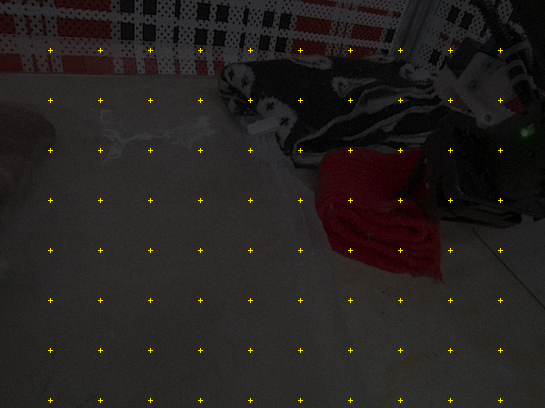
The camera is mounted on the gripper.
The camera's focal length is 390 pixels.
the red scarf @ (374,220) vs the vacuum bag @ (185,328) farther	red scarf
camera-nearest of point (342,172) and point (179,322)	point (179,322)
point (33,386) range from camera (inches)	8.1
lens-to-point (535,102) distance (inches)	10.9
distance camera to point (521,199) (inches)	11.5
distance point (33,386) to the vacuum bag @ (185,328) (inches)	3.6
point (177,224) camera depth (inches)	13.3
